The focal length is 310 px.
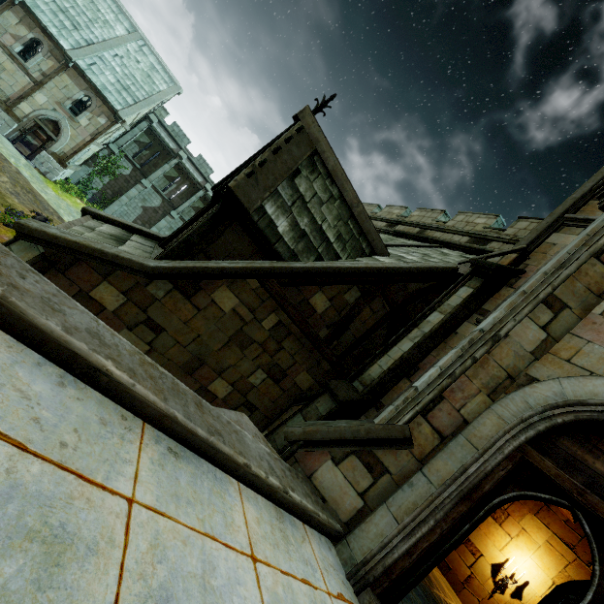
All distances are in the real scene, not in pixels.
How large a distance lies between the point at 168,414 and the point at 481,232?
44.9 ft

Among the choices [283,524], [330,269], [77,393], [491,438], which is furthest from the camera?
[330,269]

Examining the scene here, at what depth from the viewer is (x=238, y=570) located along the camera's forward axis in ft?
8.05

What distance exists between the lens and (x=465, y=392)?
14.9ft

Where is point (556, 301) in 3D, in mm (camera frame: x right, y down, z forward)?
(3872, -18, 4687)

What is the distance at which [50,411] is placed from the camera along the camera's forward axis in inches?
81.2

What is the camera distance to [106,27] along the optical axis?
80.3ft

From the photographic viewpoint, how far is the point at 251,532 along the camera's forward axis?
2947mm

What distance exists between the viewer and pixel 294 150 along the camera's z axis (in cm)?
805

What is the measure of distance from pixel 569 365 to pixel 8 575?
18.8ft

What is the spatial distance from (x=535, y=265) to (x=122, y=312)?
32.8ft

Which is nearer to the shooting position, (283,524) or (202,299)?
(283,524)

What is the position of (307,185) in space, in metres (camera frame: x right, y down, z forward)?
(0.15, -3.19, 8.49)

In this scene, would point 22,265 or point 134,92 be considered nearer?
point 22,265

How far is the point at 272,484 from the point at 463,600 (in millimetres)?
8972

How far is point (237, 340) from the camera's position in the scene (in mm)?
7683

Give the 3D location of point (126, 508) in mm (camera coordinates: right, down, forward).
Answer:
(-1136, 1334, 2013)

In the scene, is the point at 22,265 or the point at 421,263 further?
the point at 421,263

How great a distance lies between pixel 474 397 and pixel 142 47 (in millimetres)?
35570

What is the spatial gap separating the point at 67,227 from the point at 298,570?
25.9ft

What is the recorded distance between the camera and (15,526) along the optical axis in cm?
145

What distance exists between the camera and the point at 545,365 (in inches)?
174

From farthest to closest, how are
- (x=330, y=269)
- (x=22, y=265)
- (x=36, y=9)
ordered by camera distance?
(x=36, y=9) → (x=330, y=269) → (x=22, y=265)
